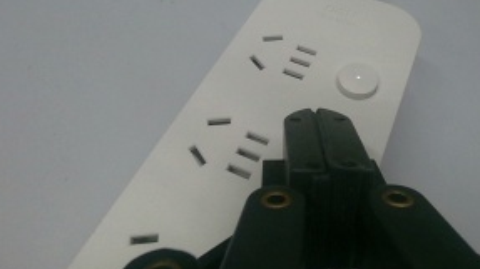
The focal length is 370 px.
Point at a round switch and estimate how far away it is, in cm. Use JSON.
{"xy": [357, 79], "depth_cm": 12.8}
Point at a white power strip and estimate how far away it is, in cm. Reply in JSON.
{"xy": [320, 54], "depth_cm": 13.6}
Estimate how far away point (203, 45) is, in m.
0.182
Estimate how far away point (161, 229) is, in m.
0.100
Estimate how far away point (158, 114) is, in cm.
15.9
